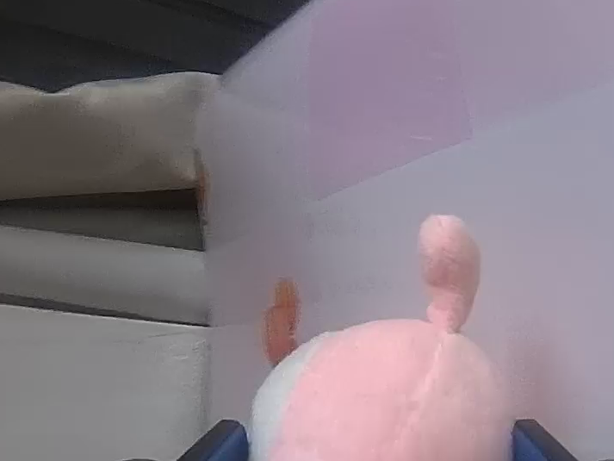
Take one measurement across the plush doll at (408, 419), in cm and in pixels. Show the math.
Real span ≈ 5.6 cm
Edges: (249, 428), (510, 414)
Span in pixels = √((510 − 249)² + (428 − 414)²) = 261 px
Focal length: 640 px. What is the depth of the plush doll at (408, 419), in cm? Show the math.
Depth = focal length × real span / span in pixels = 640 × 5.6 / 261 = 13.7 cm
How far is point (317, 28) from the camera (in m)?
0.35
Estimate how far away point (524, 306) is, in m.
0.25
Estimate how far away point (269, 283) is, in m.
0.38
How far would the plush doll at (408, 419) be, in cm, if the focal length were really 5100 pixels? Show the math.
Depth = focal length × real span / span in pixels = 5100 × 5.6 / 261 = 109.4 cm
